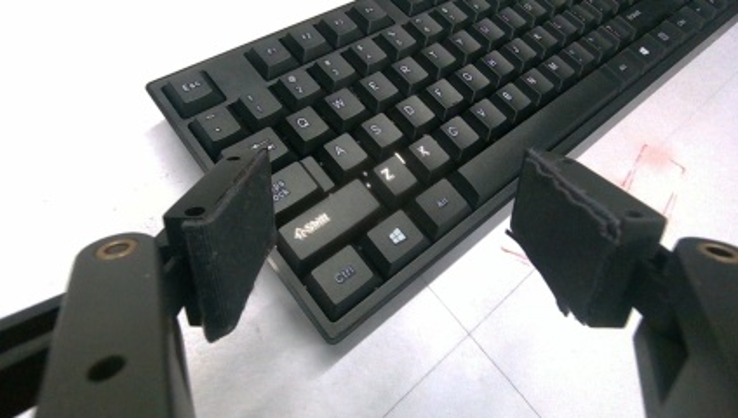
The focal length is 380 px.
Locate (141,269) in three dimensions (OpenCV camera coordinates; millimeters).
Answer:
(-41, 11, 68)

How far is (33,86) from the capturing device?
0.16 meters

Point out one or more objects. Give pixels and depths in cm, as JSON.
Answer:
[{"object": "Ctrl key", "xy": [345, 276], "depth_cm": 12.6}]

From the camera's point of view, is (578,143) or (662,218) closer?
(662,218)

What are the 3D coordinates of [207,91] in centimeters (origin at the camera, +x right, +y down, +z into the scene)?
(-6.4, -4.7, 15.0)

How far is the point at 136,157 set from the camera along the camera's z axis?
154 millimetres

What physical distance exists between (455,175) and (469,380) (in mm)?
77

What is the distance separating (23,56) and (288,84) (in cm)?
12.1

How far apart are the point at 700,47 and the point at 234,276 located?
0.32 m

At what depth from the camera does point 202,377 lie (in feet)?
0.40

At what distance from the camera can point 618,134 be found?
0.20 meters

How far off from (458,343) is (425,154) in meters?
0.07

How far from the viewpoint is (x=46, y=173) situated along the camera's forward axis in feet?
0.47

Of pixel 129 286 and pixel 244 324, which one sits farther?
pixel 244 324

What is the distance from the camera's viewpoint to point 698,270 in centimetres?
6.4

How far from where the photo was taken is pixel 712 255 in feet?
0.23

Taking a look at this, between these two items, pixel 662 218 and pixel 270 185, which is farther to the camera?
pixel 270 185

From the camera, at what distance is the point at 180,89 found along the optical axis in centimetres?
14.8
